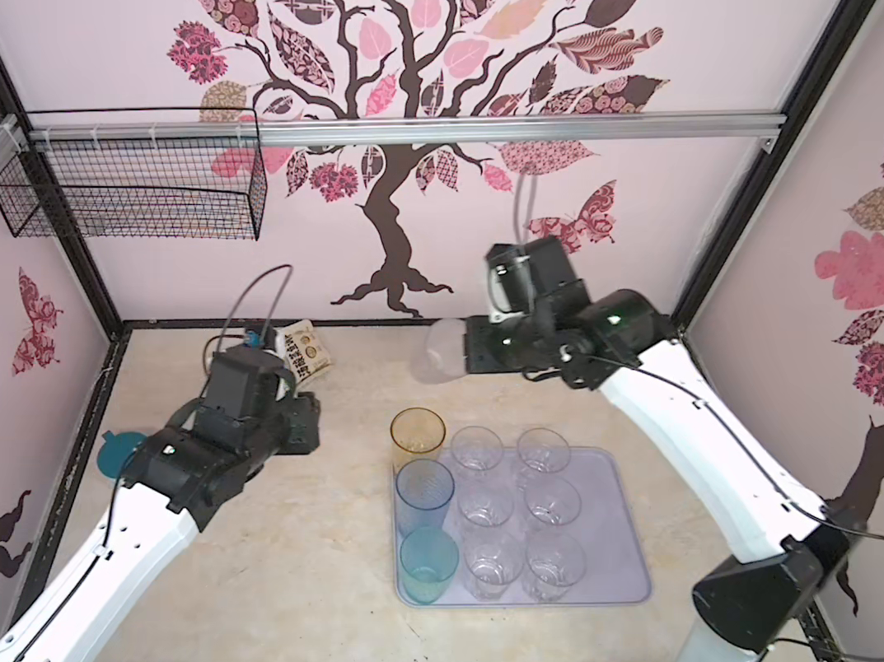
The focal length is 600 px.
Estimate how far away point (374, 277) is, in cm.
120.6
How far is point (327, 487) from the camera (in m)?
0.999
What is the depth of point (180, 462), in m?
0.500
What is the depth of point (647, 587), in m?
0.882
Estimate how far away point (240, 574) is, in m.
0.906
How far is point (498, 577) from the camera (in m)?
0.893
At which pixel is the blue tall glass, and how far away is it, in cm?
(420, 482), 90.4 cm
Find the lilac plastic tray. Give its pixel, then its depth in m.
(513, 525), 0.949 m
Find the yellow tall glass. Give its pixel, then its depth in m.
(417, 432), 0.908 m
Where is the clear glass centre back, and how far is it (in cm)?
(555, 567), 89.3 cm
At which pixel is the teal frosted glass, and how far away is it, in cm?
(427, 557), 88.8 cm
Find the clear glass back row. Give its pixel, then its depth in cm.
(554, 501), 96.5 cm
